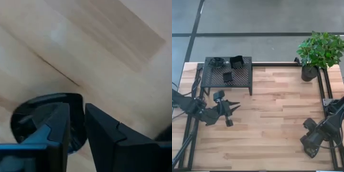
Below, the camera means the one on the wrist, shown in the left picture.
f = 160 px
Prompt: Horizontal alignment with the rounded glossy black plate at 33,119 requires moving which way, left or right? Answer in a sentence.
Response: In this image, the rounded glossy black plate at 33,119 sits on the gripper's left.

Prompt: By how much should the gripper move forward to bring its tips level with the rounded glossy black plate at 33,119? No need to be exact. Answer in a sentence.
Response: Looking down the gripper's axis, the fingertips are behind the rounded glossy black plate at 33,119 by 6 centimeters.

